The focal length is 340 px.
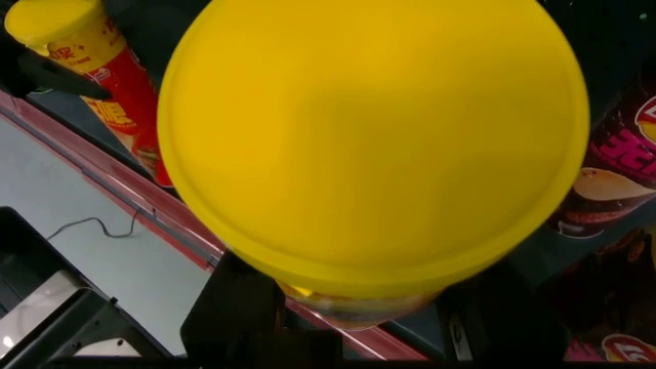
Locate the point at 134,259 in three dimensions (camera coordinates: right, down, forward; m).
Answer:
(-0.765, 0.297, 1.351)

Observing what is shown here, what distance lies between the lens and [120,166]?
461 millimetres

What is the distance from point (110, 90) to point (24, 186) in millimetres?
1791

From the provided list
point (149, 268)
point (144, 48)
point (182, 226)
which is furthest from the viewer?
point (149, 268)

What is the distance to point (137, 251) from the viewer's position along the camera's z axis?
136.5 cm

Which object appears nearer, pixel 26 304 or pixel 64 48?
pixel 64 48

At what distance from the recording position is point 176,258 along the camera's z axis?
4.333ft

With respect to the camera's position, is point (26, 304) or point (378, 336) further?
point (26, 304)

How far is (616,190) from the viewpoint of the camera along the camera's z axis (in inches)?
9.90

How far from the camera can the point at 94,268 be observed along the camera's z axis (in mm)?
1356

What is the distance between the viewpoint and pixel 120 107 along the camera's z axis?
0.289 metres

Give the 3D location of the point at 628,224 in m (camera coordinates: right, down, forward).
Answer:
(0.276, 0.036, 0.308)

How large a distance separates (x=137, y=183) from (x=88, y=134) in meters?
0.127

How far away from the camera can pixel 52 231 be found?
144.8cm

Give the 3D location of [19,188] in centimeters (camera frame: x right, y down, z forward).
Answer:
(-142.2, 1.1, 157.0)

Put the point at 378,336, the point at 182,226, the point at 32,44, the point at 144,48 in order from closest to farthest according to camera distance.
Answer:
the point at 32,44 < the point at 378,336 < the point at 182,226 < the point at 144,48

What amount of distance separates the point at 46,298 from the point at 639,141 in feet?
2.127

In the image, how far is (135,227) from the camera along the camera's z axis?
140.9cm

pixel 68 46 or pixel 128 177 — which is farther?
pixel 128 177

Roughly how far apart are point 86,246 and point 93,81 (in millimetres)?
1439

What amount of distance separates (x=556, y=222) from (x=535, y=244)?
2.7cm

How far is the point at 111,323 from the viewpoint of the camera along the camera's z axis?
462 mm

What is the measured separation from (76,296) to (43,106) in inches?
12.21
